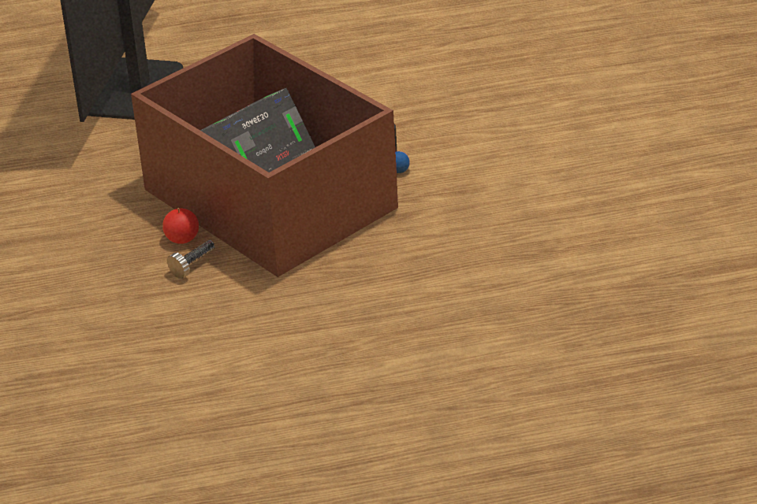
> What is the depth value of the monitor at 102,52? A rough figure will do. Say it as you would aloud.
three hundred ninety-four centimetres
> Determine whether the bolt at 183,262 is positioned at a distance of less than 200 centimetres from the camera.
no
> camera to the ball at 401,161 distance pls
A rough figure will do. Say it as you would aloud.
three hundred eighty-four centimetres
> Tell me how far into the scene the spot at pixel 210,90 sits, measured from the camera. A rough figure will do. Say it as you would aloud.
three hundred eighty-five centimetres
> So how far away from us is the spot at pixel 561,346 in this picture? A rough figure will do. Say it as you would aloud.
three hundred forty-two centimetres
> How far off is the monitor at 102,52 from the ball at 401,161? A rough figure will do. Say it as you would aloud.
sixty-four centimetres
> What is the depth value of the spot at pixel 87,27? A rough figure will do. Say it as you would aloud.
three hundred eighty-four centimetres
> Depth check: which is nearer the camera, the spot at pixel 505,155 or the spot at pixel 295,402?
the spot at pixel 295,402
